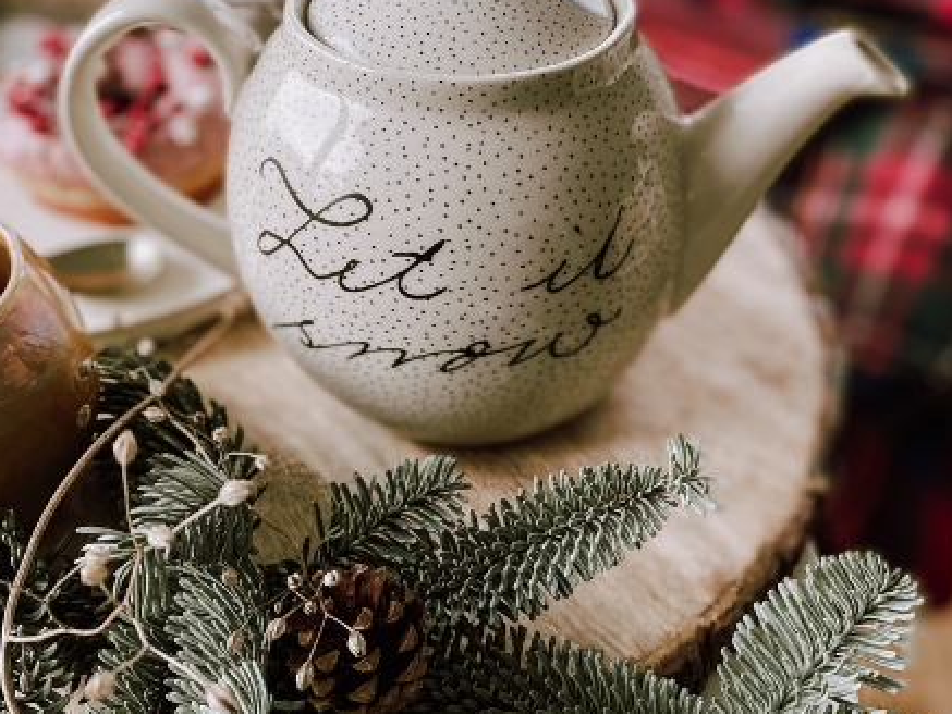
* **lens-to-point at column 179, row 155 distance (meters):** 0.57
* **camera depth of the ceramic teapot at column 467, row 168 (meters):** 0.43
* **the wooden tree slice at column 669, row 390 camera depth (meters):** 0.54
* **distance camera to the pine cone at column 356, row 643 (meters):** 0.39
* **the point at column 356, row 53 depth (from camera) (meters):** 0.44
